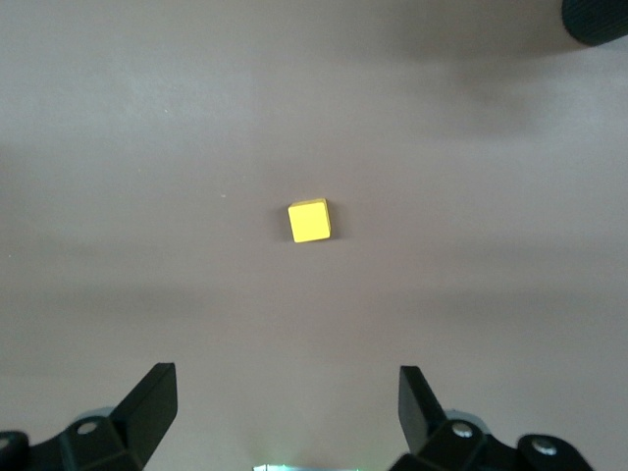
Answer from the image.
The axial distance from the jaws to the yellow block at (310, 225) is 36.0cm.
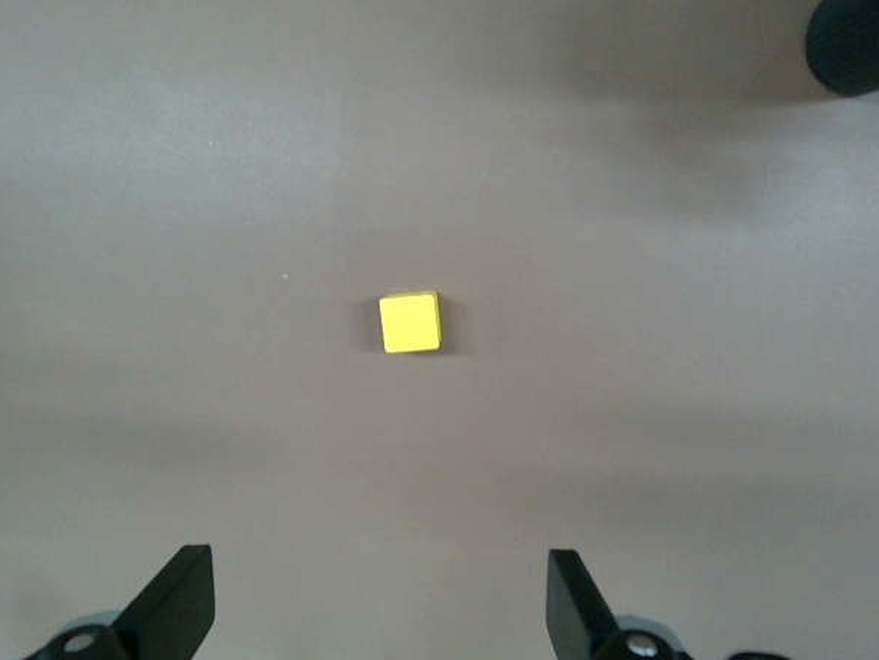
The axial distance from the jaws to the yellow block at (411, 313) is 36.0cm.
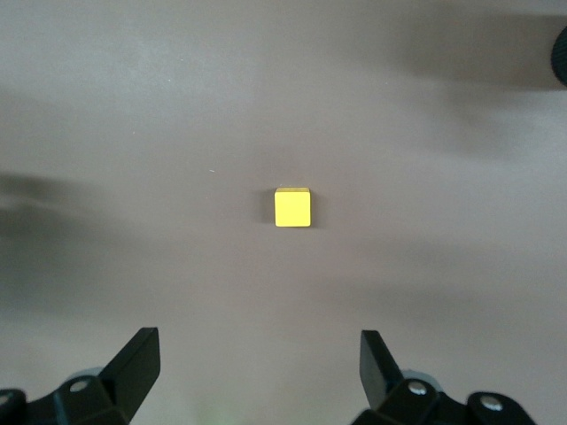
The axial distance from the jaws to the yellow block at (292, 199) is 32.8cm.
